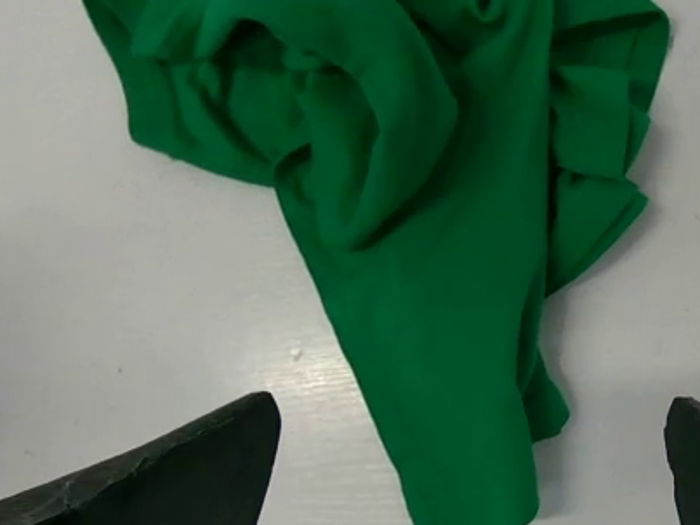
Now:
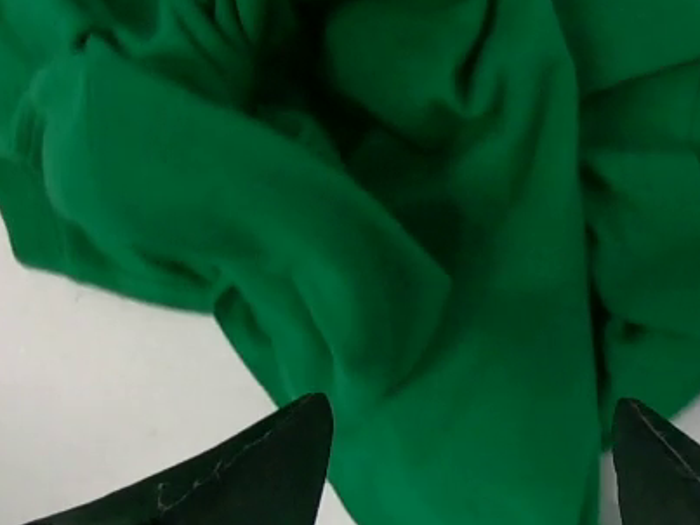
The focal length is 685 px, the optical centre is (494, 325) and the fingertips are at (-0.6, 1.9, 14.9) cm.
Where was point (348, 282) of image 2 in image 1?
[396, 82]
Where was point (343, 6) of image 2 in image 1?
out of view
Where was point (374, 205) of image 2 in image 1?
[420, 40]
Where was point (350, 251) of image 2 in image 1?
[401, 62]
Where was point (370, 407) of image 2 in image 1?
[377, 241]
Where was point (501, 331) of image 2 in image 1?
[485, 170]
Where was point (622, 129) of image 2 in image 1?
[580, 56]
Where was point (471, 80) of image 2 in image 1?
[488, 2]
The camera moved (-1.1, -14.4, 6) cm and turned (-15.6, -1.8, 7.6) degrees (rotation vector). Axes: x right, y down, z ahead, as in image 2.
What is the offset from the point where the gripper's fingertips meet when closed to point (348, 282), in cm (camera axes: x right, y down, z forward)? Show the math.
In image 1: (396, 82)
Lens distortion: small
With the camera's turn undone = (396, 82) rotated by (15.6, 1.8, -7.6) degrees = (356, -137)
Disparity in y = -137 - 282 = -419 px
Pixels from centre = -137 - 325 = -462 px
Depth = (focal length * move down - pixels from centre * move ahead) / disparity = (685 * (-14.4) - (-462) * 6) / (-419) = (-9864 - (-2772)) / (-419) = -7092 / (-419) = 16.9 cm
Right of the camera = (x - centre x) * depth / focal length = (348 - 494) * 16.9 / 685 = -3.6 cm
Down from the camera = (y - centre y) * depth / focal length = (282 - 325) * 16.9 / 685 = -1.1 cm
Offset = (right, down, depth) - fingertips = (-3.6, -1.1, 16.9) - (-0.6, 1.9, 14.9) = (-3.0, -3.0, 2.0) cm
Between the fingers? no
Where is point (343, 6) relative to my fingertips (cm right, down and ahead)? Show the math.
In image 1: out of view, so can't triangulate
Depth: about 18.7 cm
Right of the camera = (x - centre x) * depth / focal length = (343 - 494) * 18.7 / 685 = -4.1 cm
Down from the camera = (y - centre y) * depth / focal length = (6 - 325) * 18.7 / 685 = -8.7 cm
Offset = (right, down, depth) - fingertips = (-4.1, -8.7, 18.7) - (-0.6, 1.9, 14.9) = (-3.5, -10.6, 3.8) cm
Between the fingers? no
